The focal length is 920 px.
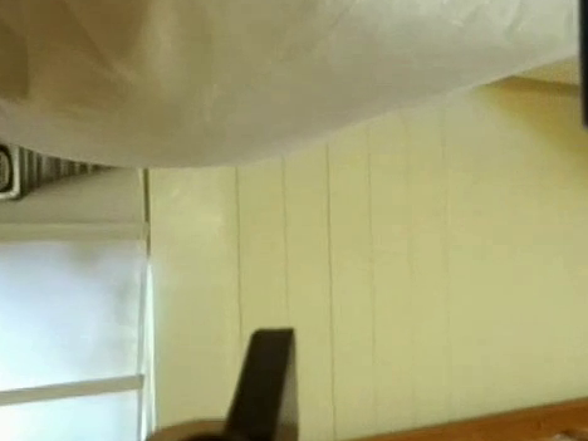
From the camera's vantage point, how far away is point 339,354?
1421 mm

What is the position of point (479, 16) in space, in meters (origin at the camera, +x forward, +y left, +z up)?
(0.477, -0.097, 0.106)

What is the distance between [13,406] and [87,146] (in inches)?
25.76

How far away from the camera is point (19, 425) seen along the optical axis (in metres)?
1.159

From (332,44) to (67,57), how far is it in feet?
0.443

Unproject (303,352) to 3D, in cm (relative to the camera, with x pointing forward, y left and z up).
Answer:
(138.7, -1.6, -19.9)

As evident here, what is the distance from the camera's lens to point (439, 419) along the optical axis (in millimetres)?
1526

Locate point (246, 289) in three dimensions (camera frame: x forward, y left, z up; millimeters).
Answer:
(1337, 66, -100)

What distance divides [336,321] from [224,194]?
0.272 meters

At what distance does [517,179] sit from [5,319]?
3.011 ft

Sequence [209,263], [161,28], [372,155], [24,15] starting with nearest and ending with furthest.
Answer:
[161,28], [24,15], [209,263], [372,155]

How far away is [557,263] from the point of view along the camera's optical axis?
5.530 ft

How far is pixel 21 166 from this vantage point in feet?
3.805

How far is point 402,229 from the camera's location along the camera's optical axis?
4.919ft

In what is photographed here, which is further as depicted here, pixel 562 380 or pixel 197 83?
pixel 562 380

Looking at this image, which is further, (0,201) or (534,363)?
(534,363)

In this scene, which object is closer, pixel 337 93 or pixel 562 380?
pixel 337 93

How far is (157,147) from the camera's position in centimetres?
57.6

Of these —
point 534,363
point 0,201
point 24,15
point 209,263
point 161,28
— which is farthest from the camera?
point 534,363

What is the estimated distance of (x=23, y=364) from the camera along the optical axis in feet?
3.819

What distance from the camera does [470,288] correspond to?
1.571m

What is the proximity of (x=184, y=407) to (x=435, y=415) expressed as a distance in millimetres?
463

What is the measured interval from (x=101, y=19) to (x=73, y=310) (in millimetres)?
793
